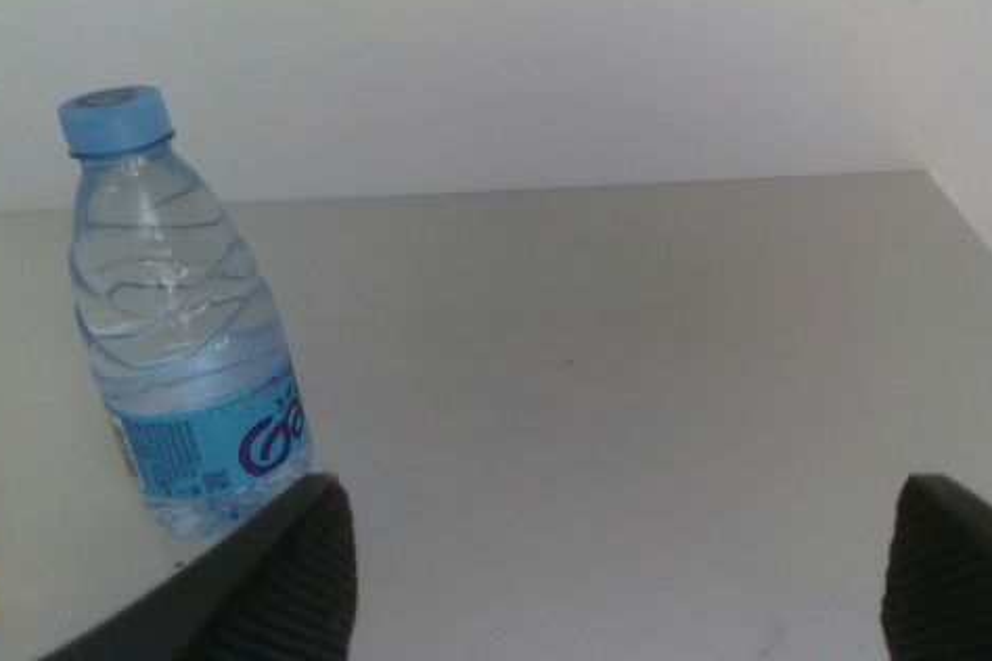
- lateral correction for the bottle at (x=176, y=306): left
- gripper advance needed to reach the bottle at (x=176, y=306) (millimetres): 185
